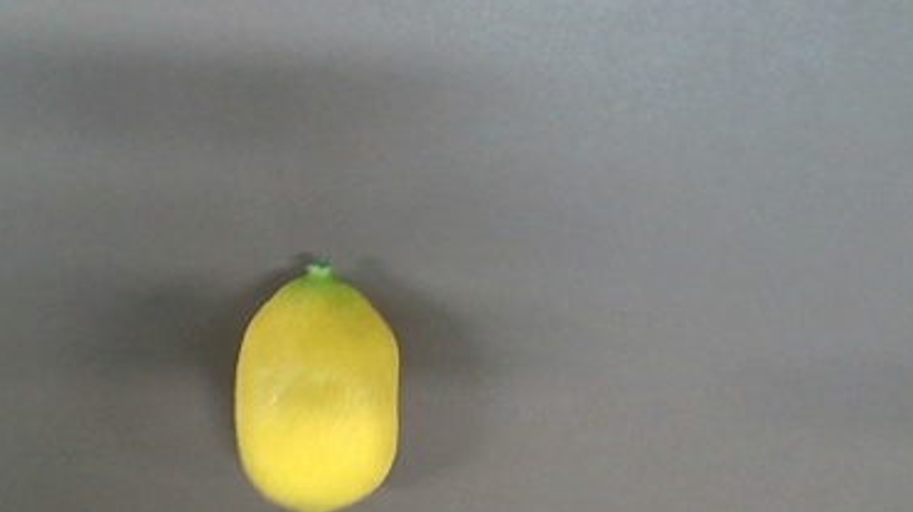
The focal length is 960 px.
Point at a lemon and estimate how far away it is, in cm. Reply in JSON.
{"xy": [318, 353], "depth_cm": 32.1}
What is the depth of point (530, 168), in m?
0.358
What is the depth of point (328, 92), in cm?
35.2
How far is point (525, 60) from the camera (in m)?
0.348
